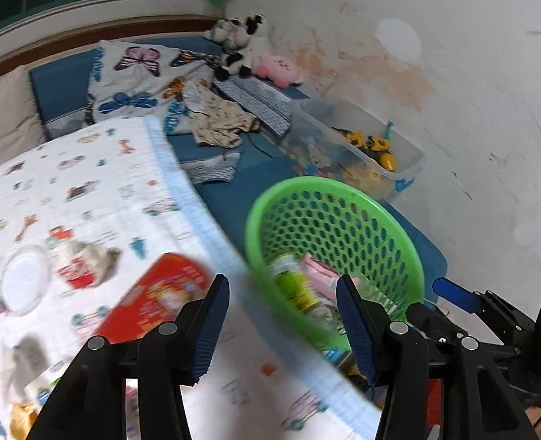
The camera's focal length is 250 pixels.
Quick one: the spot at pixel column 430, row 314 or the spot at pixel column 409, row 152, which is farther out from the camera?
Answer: the spot at pixel column 409, row 152
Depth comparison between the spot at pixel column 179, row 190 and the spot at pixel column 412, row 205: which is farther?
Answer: the spot at pixel column 412, row 205
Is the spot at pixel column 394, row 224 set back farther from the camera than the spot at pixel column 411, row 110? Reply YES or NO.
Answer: NO
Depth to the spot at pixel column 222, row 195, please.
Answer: approximately 771 millimetres
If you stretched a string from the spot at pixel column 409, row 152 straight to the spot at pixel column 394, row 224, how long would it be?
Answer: approximately 541 millimetres
